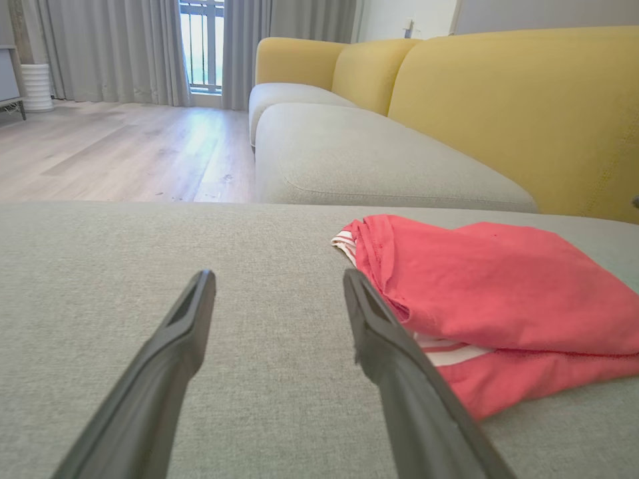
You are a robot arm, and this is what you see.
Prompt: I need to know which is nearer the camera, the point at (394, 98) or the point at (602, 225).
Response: point at (602, 225)

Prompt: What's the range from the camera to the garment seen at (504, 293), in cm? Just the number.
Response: 23.4

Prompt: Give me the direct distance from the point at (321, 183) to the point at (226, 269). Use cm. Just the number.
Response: 38.1

